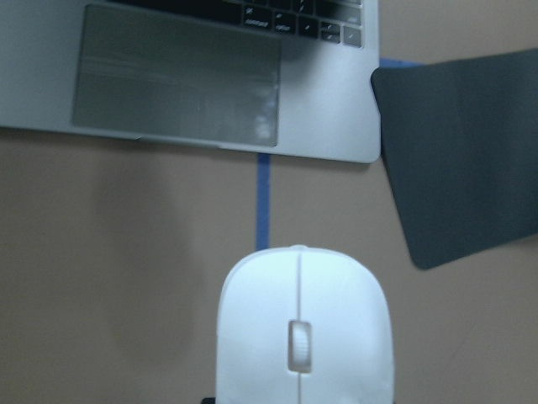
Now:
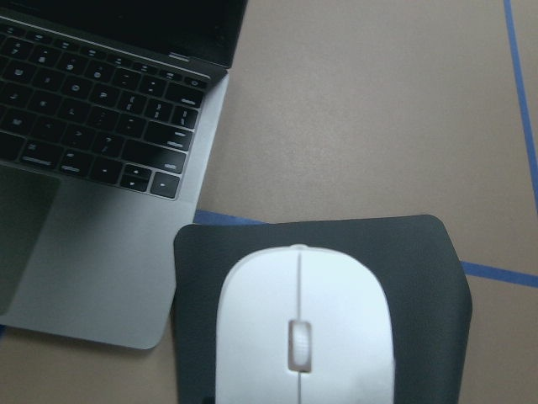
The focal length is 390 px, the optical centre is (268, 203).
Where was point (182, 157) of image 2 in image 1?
[359, 11]
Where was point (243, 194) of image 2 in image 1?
[405, 41]
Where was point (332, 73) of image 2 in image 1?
out of view
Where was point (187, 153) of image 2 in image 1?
[362, 7]
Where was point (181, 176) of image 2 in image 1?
[363, 27]
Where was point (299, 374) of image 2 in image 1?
moved
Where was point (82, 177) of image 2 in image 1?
[293, 34]
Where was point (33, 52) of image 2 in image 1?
out of view
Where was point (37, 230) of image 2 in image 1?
[275, 81]
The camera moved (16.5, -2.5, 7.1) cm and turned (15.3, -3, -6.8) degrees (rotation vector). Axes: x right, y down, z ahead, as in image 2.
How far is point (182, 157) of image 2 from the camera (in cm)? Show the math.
In image 1: (359, 11)
Lens distortion: small
Corrected for the turn = (359, 11) rotated by (-15.3, 3, 6.8) degrees = (387, 138)
Parallax in x = 387 - 182 = 205 px
Pixels from centre = 387 - 268 = 119 px
Depth = (focal length · move right - pixels from centre · move ahead) / parallax = (390 · 16.5 - 119 · 7.1) / 205 = (6435 - 844.9) / 205 = 5590.1 / 205 = 27.3 cm
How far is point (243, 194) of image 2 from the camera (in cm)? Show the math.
In image 1: (405, 41)
Lens distortion: small
Corrected for the turn = (405, 41) rotated by (-15.3, 3, 6.8) degrees = (430, 168)
Parallax in x = 430 - 243 = 187 px
Pixels from centre = 430 - 268 = 162 px
Depth = (focal length · move right - pixels from centre · move ahead) / parallax = (390 · 16.5 - 162 · 7.1) / 187 = (6435 - 1150.2) / 187 = 5284.8 / 187 = 28.3 cm
